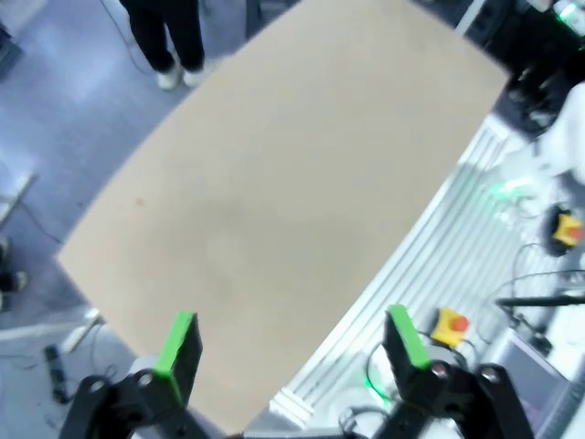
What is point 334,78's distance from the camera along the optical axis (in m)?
0.75

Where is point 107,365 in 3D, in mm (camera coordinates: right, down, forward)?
(-994, 756, 1493)

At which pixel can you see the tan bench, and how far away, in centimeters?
(274, 183), 70.5 centimeters

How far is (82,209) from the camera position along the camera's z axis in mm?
1620

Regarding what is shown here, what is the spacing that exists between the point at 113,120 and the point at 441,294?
1891 millimetres

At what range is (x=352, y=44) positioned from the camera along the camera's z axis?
77.1cm

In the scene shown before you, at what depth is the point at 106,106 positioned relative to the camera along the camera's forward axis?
1.73 m

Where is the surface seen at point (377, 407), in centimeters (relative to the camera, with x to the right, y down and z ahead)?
(18.5, 38.7, 61.8)

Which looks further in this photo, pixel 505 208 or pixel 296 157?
pixel 505 208

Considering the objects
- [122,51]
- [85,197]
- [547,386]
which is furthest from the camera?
[122,51]

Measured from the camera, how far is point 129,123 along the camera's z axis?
1.70 metres

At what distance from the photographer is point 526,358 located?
0.71 meters

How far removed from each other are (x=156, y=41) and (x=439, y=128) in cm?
142.6

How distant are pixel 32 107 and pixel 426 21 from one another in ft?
8.12

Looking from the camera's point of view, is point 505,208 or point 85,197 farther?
point 85,197

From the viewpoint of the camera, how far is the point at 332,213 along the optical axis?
2.276ft

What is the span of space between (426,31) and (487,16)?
1.58m

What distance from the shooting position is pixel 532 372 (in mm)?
702
